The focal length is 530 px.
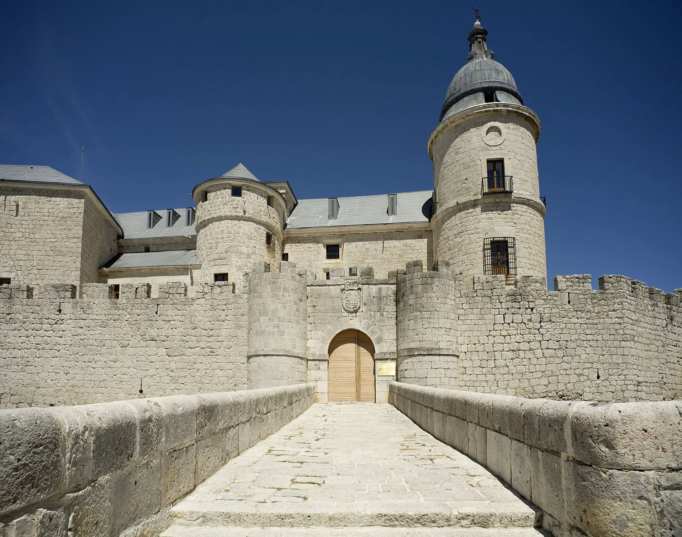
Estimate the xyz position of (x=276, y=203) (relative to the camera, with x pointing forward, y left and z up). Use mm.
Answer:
(25531, 3098, 3131)

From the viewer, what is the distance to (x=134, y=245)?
1143 inches

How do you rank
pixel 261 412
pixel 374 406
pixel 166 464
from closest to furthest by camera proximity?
pixel 166 464 < pixel 261 412 < pixel 374 406

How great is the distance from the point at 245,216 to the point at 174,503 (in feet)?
66.5

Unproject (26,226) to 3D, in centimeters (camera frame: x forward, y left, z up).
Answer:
(2362, 1407, 190)

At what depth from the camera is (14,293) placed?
16938 millimetres

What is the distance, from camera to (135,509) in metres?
3.10

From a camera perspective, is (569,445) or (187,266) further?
(187,266)

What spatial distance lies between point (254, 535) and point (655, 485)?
7.83ft

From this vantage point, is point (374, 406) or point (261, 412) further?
point (374, 406)

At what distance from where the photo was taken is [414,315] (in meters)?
14.6

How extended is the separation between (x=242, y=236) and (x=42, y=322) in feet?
29.0

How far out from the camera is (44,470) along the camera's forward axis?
2240 millimetres

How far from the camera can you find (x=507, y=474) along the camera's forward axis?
440 cm

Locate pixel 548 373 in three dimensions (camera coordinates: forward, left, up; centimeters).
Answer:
(1506, -592, -301)

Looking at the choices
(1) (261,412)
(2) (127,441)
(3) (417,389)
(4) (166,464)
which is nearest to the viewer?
(2) (127,441)

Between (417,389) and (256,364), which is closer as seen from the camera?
(417,389)

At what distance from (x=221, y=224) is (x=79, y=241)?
654 cm

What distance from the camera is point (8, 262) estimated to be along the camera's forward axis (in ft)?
76.1

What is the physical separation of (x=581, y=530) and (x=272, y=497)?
222 cm

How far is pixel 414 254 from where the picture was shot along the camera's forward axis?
25.4 m

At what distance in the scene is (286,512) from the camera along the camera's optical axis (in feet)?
12.1

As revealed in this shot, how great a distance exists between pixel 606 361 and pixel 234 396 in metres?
12.9
